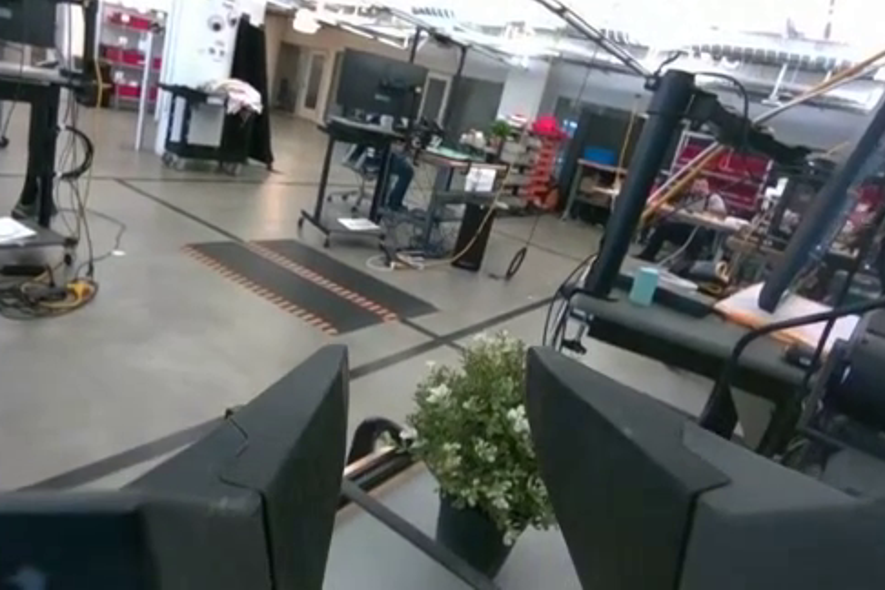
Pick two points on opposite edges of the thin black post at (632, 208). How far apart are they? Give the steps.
Physical span ≈ 37.4 cm
Endpoints: (601, 296), (681, 71)
Span in the image = √((681 − 601)² + (296 − 71)²) = 239 px
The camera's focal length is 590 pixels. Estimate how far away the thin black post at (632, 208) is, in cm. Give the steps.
Depth = focal length × physical span / span in the image = 590 × 37.4 / 239 = 92.3 cm
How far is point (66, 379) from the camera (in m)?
2.100
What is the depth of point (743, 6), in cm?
450.5
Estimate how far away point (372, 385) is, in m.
2.520
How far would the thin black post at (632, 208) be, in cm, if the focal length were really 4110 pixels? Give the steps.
Depth = focal length × physical span / span in the image = 4110 × 37.4 / 239 = 643.2 cm
